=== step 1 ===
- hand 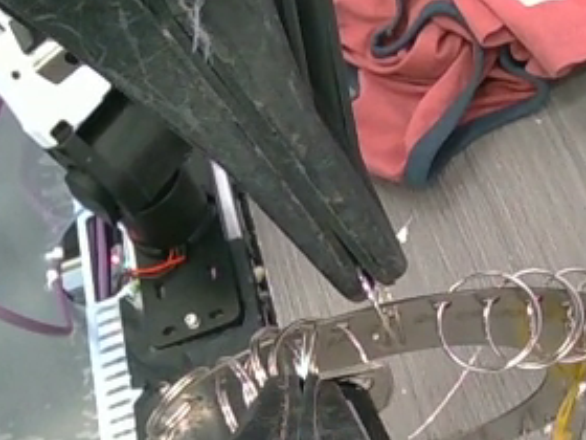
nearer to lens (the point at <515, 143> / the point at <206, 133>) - The point at <206, 133>
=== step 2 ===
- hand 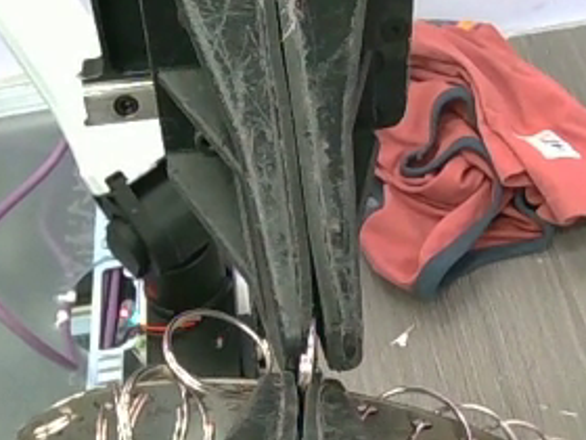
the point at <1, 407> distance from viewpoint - 0.606 m
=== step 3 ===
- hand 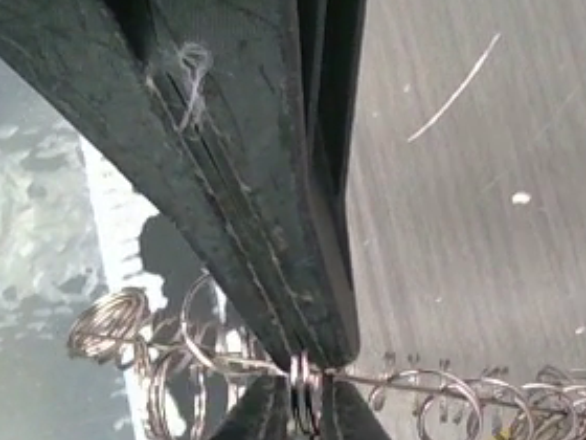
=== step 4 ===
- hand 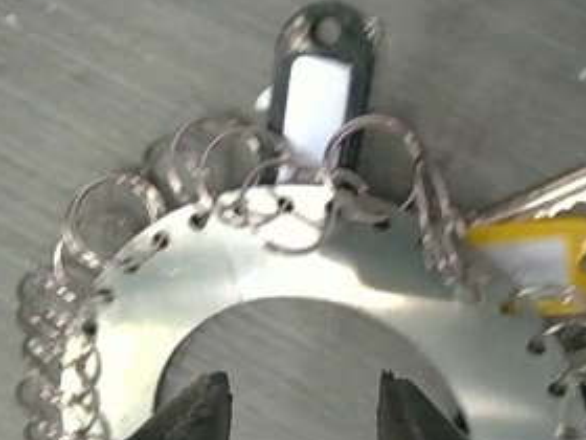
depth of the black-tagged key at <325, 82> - 0.186 m
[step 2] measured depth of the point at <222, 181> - 0.189 m
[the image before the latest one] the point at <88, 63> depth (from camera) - 0.102 m
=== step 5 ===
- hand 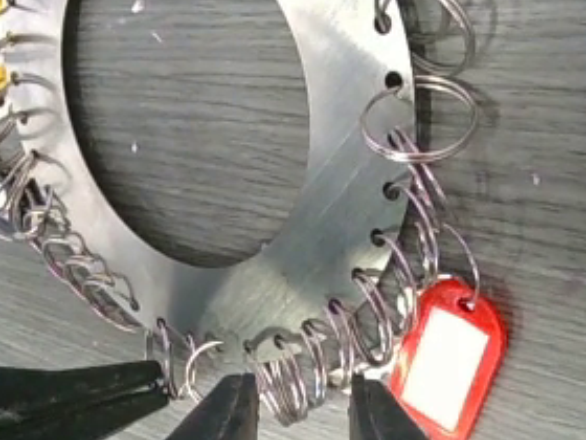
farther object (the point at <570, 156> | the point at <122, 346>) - The point at <122, 346>
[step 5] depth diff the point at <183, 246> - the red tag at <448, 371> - 0.051 m
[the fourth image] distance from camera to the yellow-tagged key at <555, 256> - 0.182 m
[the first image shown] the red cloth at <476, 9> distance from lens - 0.561 m
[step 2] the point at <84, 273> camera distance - 0.681 m
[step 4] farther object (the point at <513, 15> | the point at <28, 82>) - The point at <28, 82>
